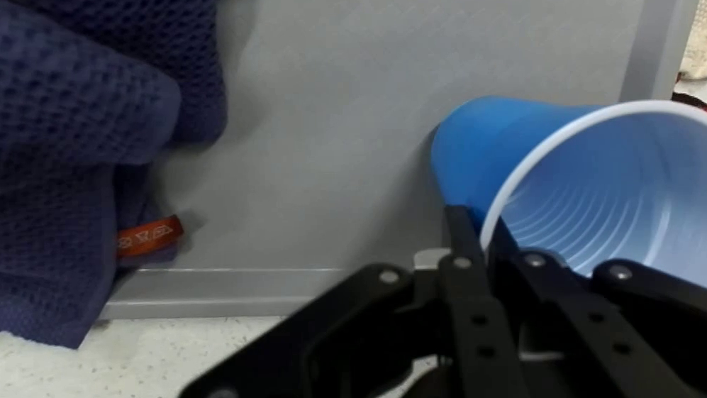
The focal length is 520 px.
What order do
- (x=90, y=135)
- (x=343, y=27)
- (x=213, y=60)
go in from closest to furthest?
(x=90, y=135), (x=213, y=60), (x=343, y=27)

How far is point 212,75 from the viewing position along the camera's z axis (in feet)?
0.699

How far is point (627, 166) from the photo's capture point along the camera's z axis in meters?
0.189

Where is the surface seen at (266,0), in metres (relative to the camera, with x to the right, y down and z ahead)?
(-0.039, -0.090, 0.237)

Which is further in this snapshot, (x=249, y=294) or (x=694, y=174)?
(x=249, y=294)

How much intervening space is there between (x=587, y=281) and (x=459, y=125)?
11.4 centimetres

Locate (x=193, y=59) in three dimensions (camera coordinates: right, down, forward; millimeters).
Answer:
(-61, -53, 200)

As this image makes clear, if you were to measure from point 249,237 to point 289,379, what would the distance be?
196 mm

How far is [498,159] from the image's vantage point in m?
0.157

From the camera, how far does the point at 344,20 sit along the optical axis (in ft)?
0.798

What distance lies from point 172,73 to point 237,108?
2.13 inches

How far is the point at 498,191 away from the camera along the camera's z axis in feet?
0.470

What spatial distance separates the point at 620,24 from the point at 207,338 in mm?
282

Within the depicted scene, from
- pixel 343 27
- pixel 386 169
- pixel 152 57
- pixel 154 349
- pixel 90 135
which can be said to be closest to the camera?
pixel 90 135

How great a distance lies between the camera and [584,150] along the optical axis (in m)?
0.210

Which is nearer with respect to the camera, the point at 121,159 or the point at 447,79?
the point at 121,159

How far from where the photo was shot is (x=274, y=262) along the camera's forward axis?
29.1cm

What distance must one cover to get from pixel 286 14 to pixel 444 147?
95 mm

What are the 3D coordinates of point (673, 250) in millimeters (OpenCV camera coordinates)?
(109, 18, 174)

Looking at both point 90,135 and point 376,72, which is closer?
point 90,135

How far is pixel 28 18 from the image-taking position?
13.7cm

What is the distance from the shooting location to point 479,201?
6.13 inches

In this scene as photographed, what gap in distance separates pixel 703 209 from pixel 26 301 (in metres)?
0.285
